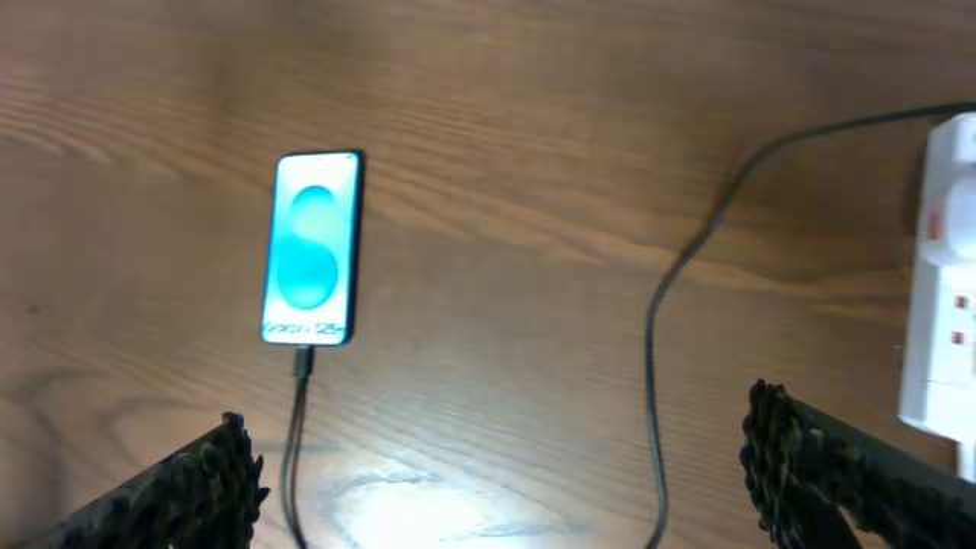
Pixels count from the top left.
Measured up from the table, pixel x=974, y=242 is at 56 millimetres.
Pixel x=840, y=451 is 288 millimetres above the table.
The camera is 369 millimetres above the table.
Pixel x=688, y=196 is 0 millimetres above the table.
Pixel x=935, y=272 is 26 millimetres above the table.
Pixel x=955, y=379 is 25 millimetres above the table.
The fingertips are 271 millimetres off the table.
